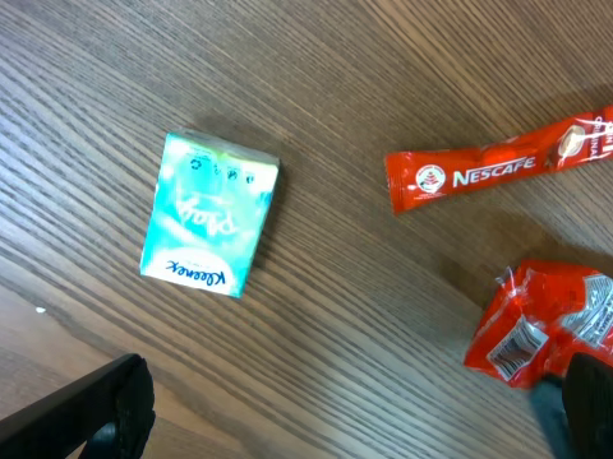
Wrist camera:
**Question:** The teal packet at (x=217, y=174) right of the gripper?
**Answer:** no

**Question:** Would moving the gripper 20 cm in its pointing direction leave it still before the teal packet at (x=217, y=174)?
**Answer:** no

